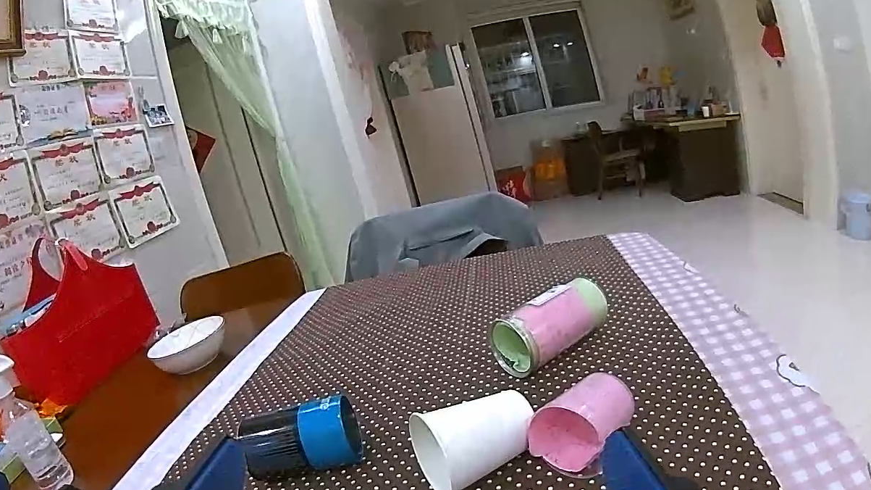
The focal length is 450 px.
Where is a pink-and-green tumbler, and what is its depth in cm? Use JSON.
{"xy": [549, 325], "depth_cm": 45.0}
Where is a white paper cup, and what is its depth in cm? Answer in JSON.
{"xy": [469, 441], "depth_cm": 31.6}
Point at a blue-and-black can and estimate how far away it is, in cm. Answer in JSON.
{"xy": [306, 438], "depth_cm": 37.4}
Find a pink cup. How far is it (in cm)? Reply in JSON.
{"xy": [581, 423], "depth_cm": 32.1}
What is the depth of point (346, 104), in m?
2.387
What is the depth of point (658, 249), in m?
0.691
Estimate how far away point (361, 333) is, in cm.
69.5
